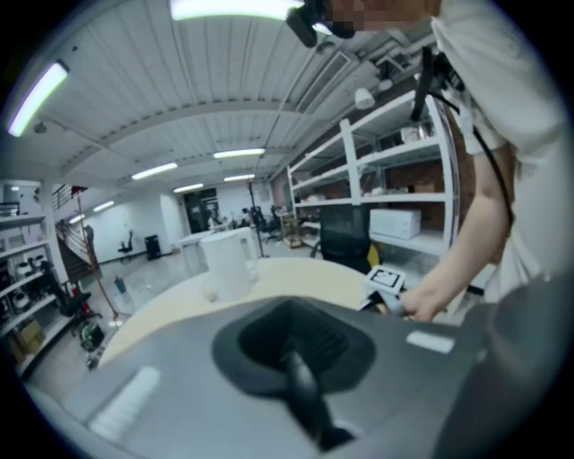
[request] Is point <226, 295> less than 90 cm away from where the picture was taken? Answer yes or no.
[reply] Yes
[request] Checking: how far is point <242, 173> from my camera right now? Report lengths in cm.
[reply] Roughly 494.0 cm
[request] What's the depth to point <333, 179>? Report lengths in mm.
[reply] Roughly 2311 mm
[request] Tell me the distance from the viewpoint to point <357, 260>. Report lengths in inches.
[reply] Roughly 49.9 in
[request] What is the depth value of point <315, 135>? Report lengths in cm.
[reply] Roughly 280.9 cm
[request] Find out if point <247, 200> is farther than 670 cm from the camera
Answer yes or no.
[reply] No
